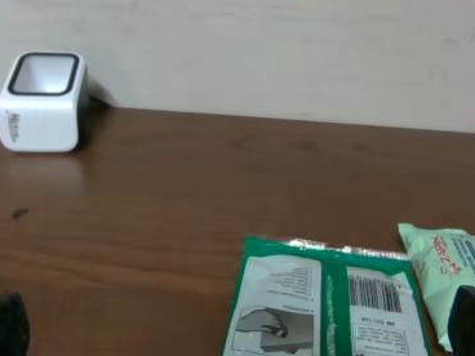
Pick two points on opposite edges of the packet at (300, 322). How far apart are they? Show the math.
Actual span: about 13.3 cm
Opposite edges: (229, 322), (421, 322)
Span in pixels = 421 - 229 = 192 px
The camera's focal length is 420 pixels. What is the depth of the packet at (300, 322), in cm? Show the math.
Depth = focal length * actual span / span in pixels = 420 * 13.3 / 192 = 29.1 cm
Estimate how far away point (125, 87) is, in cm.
60.9
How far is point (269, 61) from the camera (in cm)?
58.2
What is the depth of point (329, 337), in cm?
27.4
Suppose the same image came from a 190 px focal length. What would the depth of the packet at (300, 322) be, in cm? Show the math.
Depth = focal length * actual span / span in pixels = 190 * 13.3 / 192 = 13.2 cm
